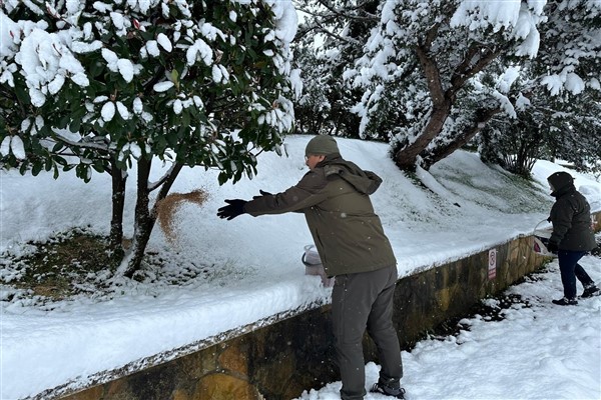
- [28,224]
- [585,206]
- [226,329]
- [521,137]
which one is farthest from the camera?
[521,137]

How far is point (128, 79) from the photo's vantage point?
2121 mm

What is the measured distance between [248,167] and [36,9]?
162 cm

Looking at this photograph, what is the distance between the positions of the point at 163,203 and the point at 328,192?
1.70 meters

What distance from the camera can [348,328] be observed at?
116 inches

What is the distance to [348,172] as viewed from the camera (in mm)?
3020

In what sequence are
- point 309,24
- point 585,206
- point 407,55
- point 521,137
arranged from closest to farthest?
point 585,206, point 407,55, point 309,24, point 521,137

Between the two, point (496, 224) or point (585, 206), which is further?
point (496, 224)

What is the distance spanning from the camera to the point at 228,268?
165 inches

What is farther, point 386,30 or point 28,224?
point 386,30

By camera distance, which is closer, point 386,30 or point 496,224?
point 386,30

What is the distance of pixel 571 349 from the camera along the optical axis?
4191 mm

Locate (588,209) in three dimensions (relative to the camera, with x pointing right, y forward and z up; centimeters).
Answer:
(360, 573, -12)

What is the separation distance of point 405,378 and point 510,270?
12.8 feet

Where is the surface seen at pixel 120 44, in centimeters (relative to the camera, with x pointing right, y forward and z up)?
(-87, 223, 76)

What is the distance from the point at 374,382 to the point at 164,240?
2313 mm

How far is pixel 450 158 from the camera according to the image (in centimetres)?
1233

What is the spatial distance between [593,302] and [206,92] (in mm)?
5359

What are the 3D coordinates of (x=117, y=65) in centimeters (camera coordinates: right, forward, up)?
(-85, 212, 62)

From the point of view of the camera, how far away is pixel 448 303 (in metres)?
5.14

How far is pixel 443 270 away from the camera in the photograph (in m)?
4.93

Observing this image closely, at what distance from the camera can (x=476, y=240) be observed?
606cm

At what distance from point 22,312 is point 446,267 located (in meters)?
3.94
